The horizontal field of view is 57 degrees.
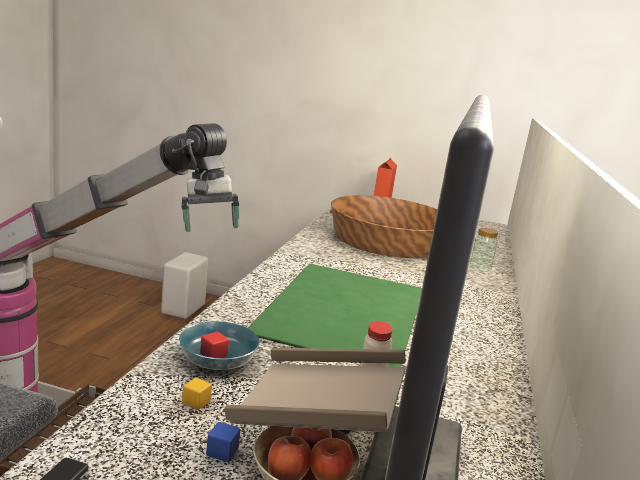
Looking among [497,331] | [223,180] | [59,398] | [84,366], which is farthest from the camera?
[84,366]

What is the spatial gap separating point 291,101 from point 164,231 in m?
1.292

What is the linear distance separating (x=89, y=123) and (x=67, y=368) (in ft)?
5.949

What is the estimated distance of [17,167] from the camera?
12.606 ft

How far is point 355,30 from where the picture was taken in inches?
133.54

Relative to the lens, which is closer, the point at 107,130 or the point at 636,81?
the point at 636,81

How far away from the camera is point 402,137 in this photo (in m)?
3.477

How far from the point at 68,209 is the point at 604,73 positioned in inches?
109.83

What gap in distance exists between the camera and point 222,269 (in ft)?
13.218

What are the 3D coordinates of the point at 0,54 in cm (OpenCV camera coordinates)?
(-192.2, -111.6, 352.7)

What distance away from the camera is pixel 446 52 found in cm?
329.2

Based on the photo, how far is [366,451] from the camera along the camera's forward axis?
1154mm

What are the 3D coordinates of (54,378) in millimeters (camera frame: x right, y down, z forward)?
(-1297, 676, 2864)

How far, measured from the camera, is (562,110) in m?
3.211

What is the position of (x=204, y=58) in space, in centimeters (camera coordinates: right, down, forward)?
(-72.4, -113.8, 367.6)

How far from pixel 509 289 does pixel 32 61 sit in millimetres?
3307

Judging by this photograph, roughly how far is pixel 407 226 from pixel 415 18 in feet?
4.255

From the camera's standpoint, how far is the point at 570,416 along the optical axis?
3.349ft

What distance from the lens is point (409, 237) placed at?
7.540ft

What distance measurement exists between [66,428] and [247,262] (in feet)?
9.406

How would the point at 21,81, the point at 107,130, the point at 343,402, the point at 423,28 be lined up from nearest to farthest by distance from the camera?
1. the point at 343,402
2. the point at 423,28
3. the point at 21,81
4. the point at 107,130

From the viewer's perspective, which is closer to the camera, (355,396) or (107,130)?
(355,396)

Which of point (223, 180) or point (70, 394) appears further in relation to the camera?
point (70, 394)
